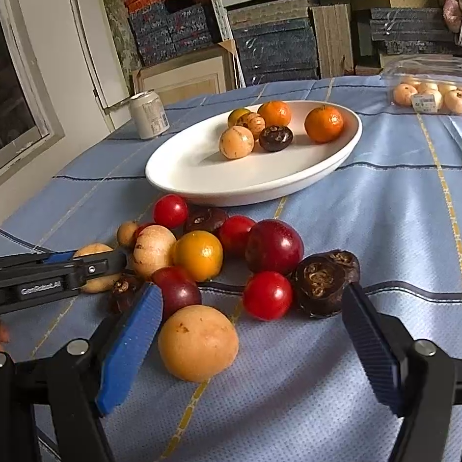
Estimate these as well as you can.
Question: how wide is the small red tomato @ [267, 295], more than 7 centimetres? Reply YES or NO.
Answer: NO

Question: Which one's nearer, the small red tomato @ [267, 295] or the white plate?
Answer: the small red tomato

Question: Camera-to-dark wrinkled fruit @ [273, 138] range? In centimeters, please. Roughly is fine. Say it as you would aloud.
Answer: thirty-five centimetres

